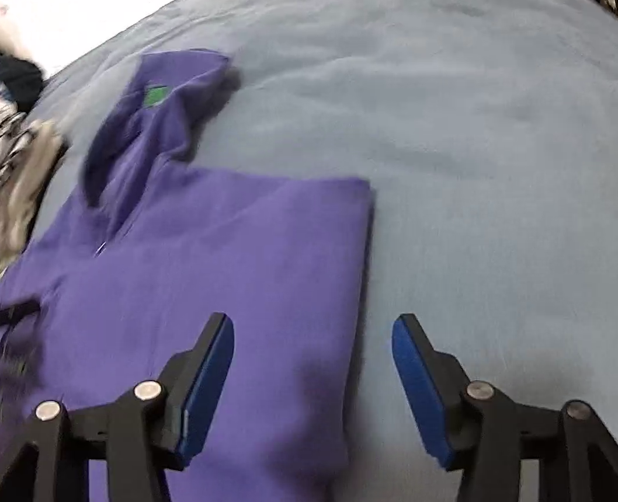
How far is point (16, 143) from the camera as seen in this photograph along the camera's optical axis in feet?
1.396

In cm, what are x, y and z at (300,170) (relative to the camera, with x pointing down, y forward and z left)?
(-6.6, 28.7, 0.7)

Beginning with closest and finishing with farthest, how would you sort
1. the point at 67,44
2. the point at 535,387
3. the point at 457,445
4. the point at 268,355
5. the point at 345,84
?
the point at 457,445 < the point at 535,387 < the point at 268,355 < the point at 345,84 < the point at 67,44

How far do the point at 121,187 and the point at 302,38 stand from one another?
0.292m

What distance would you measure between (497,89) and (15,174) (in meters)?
0.666

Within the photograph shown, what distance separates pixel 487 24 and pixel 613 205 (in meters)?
0.257

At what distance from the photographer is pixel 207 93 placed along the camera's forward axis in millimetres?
365

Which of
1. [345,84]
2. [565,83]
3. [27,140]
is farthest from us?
[27,140]

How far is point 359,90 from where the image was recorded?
316mm

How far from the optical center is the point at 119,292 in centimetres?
28.1

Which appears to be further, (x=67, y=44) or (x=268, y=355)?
(x=67, y=44)

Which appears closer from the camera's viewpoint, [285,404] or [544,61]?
[285,404]

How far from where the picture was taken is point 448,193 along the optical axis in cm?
23.0

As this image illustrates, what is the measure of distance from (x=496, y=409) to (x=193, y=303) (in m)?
0.216

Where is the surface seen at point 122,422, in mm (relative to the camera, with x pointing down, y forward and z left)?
(38, 64, 40)

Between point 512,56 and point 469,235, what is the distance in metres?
0.210

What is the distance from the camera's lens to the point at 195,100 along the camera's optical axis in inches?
13.91

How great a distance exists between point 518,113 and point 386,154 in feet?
0.388

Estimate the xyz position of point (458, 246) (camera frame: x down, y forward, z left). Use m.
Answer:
(-0.002, 0.210, -0.093)

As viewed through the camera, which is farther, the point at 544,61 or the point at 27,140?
the point at 27,140

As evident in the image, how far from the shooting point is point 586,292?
16.2cm

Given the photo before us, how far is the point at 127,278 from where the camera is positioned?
0.928 ft

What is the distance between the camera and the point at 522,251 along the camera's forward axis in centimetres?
19.1
